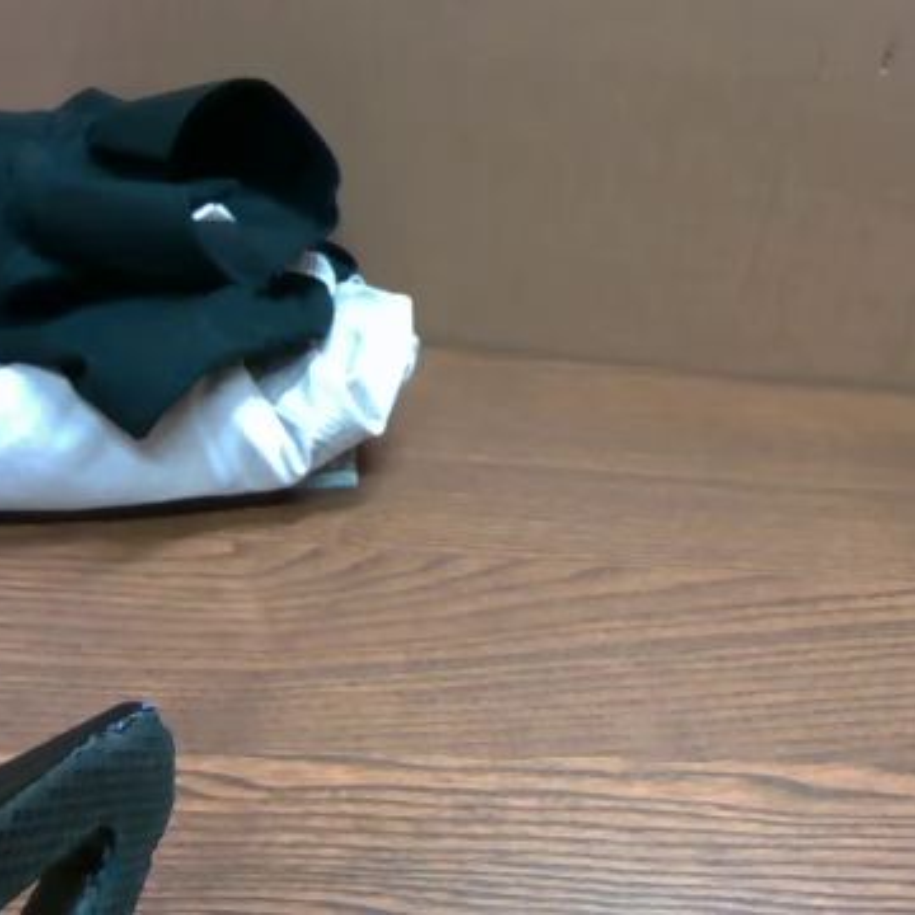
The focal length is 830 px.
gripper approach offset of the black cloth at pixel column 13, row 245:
270 millimeters
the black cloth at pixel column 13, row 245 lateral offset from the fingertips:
231 millimeters left
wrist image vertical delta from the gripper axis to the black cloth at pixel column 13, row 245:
3 millimeters up
